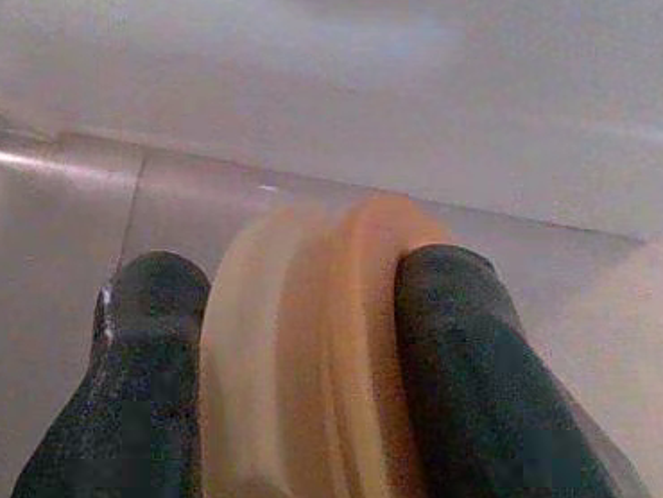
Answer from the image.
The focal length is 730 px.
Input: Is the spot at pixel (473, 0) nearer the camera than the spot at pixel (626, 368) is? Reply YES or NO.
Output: YES.
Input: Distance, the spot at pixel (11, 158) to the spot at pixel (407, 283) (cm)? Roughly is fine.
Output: 67 centimeters.
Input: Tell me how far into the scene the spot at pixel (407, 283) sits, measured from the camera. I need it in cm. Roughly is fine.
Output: 8 centimeters.
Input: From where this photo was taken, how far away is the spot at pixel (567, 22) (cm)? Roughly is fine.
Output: 24 centimeters.
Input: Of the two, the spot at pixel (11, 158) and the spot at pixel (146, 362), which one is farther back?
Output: The spot at pixel (11, 158).
